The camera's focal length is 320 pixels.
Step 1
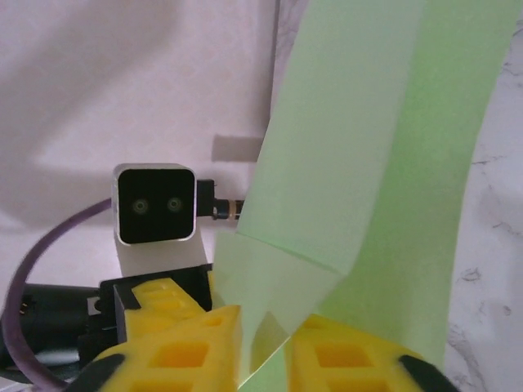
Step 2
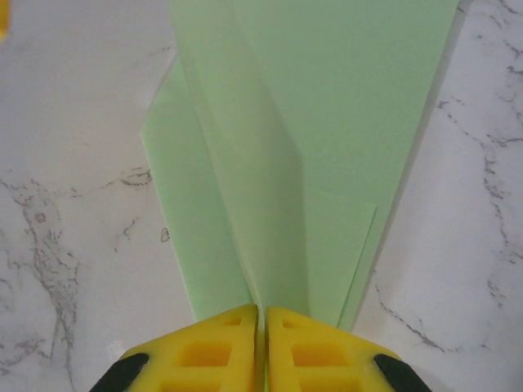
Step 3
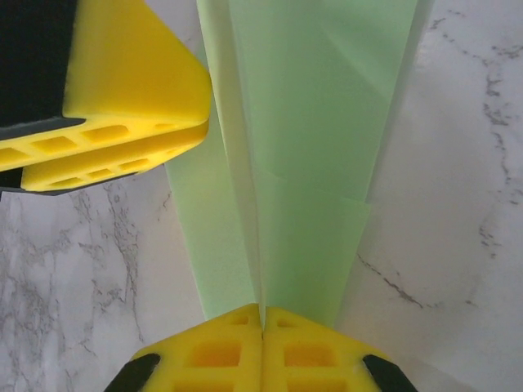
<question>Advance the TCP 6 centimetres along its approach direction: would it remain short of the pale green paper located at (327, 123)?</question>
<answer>No</answer>
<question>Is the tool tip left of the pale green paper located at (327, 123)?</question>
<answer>Yes</answer>
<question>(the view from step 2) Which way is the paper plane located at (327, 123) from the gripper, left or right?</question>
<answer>Right</answer>
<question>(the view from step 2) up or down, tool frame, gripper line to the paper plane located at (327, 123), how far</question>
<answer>5.0 centimetres up</answer>
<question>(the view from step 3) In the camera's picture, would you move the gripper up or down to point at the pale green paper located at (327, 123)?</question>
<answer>Up</answer>
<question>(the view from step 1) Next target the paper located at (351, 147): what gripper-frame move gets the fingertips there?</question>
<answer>3.5 centimetres right, then 3.7 centimetres up, then 5.5 centimetres forward</answer>
